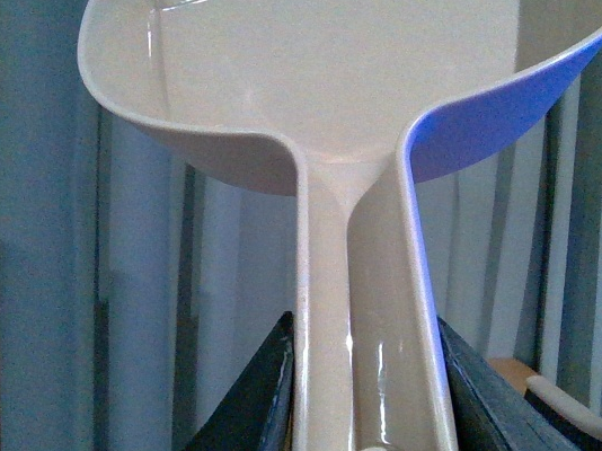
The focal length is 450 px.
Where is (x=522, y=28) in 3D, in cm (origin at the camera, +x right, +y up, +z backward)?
(9.3, 8.2, -18.4)

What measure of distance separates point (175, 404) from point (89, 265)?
248 millimetres

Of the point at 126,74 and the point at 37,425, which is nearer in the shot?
the point at 126,74

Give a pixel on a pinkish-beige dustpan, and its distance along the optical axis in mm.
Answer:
[333,82], 202 mm

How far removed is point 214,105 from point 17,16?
1.654ft

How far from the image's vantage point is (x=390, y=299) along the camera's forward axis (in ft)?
0.30

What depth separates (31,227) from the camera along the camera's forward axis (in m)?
0.60

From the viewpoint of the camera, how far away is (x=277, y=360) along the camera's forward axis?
0.08m

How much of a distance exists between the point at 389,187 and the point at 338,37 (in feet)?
0.44

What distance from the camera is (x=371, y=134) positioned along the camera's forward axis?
0.19 meters

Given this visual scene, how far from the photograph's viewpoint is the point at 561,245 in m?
0.78

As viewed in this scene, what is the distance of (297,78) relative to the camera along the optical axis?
0.21 meters

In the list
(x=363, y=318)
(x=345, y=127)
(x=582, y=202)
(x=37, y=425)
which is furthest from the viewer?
(x=582, y=202)

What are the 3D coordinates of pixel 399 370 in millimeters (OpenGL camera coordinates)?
(19, -27, -83)

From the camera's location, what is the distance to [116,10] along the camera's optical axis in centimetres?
21.1

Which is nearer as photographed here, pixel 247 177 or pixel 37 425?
pixel 247 177

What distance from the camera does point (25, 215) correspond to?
0.59 meters

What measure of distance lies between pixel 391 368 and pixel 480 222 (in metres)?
0.76
